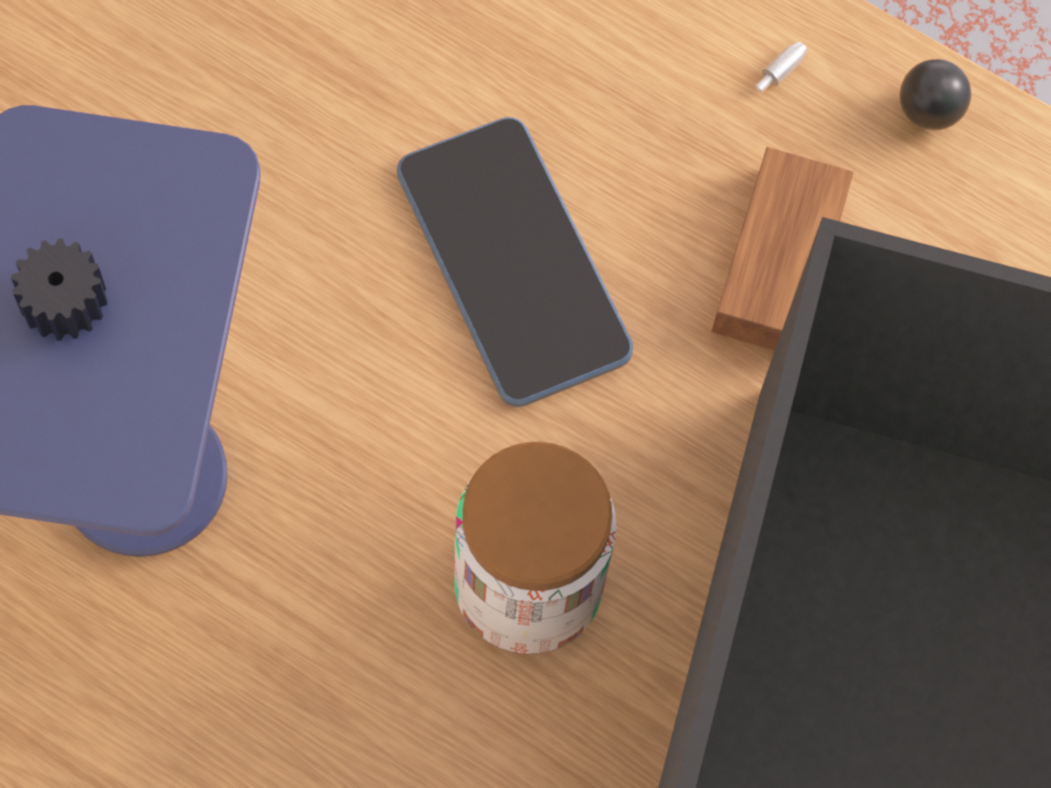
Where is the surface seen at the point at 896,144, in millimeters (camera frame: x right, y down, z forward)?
(209, -140, 1330)

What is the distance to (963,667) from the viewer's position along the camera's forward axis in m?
1.219

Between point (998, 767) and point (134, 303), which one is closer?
point (134, 303)

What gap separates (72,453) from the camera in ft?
3.314

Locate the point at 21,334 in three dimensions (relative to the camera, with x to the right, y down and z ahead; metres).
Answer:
(-0.219, -0.026, 1.029)

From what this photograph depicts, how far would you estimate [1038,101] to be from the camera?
4.408 feet

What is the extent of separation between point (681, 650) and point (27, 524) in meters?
0.347

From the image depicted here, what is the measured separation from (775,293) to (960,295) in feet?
0.622

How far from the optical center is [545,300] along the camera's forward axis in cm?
128.0

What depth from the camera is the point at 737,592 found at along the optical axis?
1.004 m

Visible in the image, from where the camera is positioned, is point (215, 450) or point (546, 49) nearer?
point (215, 450)

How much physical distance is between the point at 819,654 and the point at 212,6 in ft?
1.646

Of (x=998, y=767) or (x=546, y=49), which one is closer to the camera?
(x=998, y=767)

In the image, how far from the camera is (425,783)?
3.908ft

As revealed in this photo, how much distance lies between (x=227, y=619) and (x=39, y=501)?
9.19 inches

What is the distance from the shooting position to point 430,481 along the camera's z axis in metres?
1.249

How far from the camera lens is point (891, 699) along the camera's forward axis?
3.977ft
